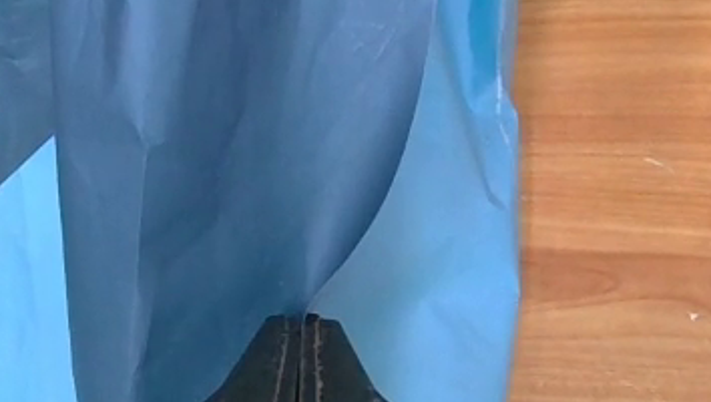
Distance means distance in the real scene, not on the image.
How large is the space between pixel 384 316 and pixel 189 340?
0.08 metres

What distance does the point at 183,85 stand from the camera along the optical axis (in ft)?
0.42

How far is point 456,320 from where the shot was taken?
211 millimetres

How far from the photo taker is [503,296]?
0.708ft

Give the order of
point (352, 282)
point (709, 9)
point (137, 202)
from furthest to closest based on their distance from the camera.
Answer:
point (709, 9) > point (352, 282) > point (137, 202)

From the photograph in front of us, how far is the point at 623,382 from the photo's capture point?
218 millimetres

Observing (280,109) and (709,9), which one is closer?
(280,109)

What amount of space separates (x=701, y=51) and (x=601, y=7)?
1.11 inches

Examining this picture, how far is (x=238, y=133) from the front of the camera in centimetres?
13.5

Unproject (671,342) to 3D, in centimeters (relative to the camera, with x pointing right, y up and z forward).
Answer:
(7.9, -3.5, 21.9)

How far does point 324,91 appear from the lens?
0.14 meters

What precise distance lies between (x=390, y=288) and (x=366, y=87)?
7.4 centimetres

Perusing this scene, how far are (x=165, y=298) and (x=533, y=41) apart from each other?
0.467 ft

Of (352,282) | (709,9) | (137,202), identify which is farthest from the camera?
(709,9)

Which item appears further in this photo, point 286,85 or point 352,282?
point 352,282

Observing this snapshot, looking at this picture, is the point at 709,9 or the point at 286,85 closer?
the point at 286,85

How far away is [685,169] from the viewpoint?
8.92 inches

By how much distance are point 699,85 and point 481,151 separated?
64 millimetres

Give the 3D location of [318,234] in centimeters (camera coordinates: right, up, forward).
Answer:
(-0.6, -0.6, 14.4)

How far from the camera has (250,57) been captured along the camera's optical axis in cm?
13.6

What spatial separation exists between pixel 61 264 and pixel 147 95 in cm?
12.1

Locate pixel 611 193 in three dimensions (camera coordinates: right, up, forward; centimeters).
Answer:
(6.6, 0.2, 22.7)

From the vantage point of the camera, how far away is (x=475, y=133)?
21.2 cm
